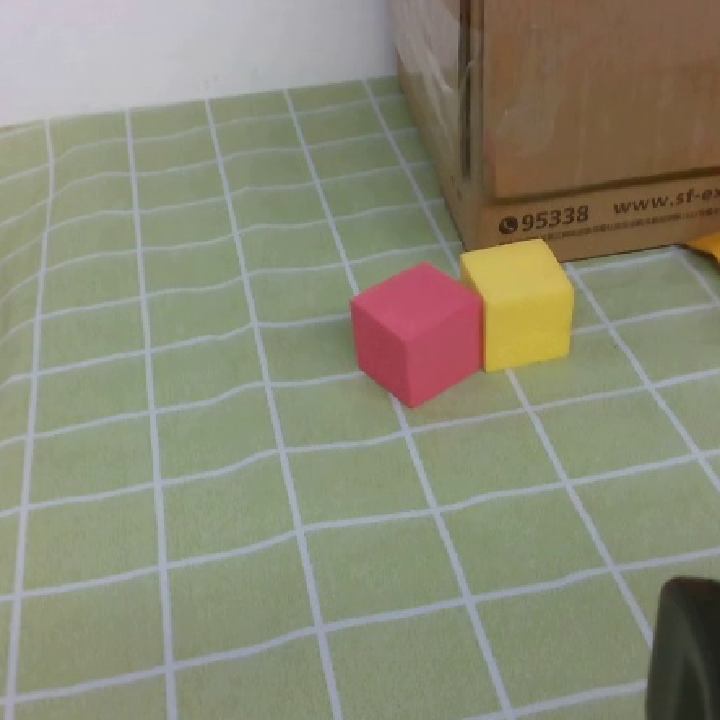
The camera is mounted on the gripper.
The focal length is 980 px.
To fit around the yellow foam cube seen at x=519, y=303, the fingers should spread 3.6 cm.
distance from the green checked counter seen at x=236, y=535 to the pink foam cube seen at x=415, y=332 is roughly 10.1 cm
